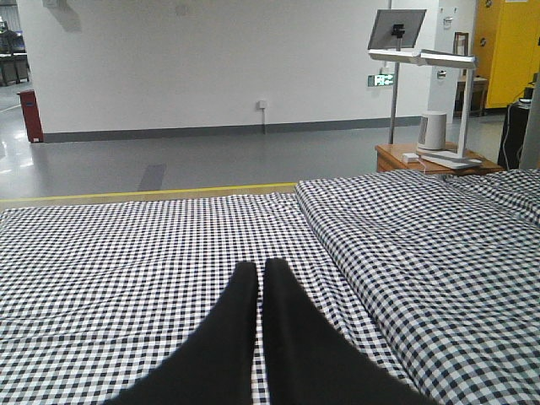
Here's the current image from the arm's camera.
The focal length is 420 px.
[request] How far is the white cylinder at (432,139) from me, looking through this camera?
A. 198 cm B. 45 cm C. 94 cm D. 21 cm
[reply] A
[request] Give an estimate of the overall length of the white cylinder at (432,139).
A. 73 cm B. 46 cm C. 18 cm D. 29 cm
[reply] C
